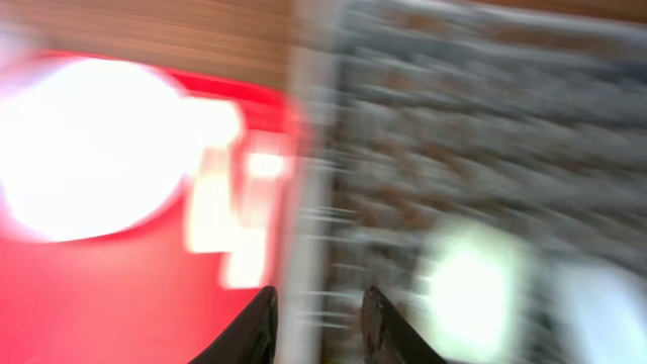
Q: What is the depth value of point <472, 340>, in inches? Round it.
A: 12in
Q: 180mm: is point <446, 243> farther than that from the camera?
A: Yes
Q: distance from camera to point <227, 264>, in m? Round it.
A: 0.32m
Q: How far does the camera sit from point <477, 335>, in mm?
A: 309mm
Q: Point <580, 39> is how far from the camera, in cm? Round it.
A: 33cm
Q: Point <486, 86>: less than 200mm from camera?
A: No
